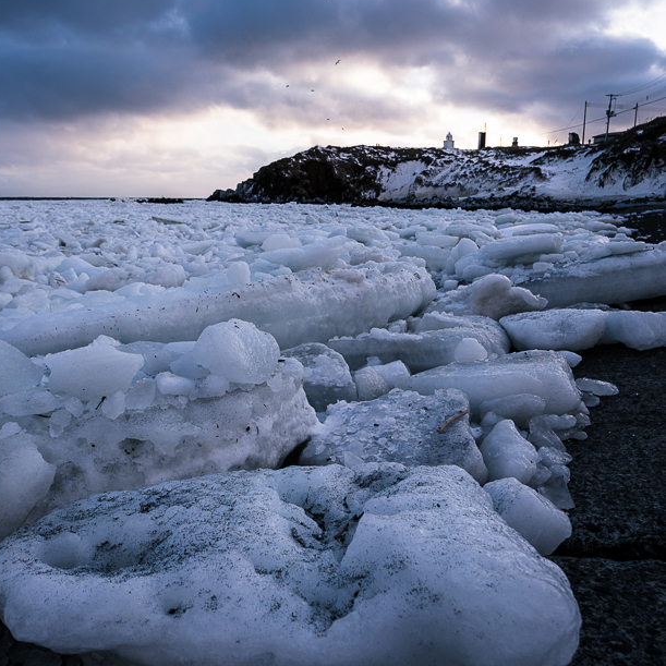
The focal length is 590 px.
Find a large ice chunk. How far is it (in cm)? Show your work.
Position in the image: (287, 618)
Opposite edges: (5, 622), (577, 614)
Apparent span = √((577 - 5)² + (622 - 614)²) = 572 px
True span ≈ 100.0 cm
Distance = focal length · true span / apparent span = 590 · 100.0 / 572 = 103.1 cm
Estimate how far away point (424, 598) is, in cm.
103.3
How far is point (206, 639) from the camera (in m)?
0.985
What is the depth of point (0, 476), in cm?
133.3
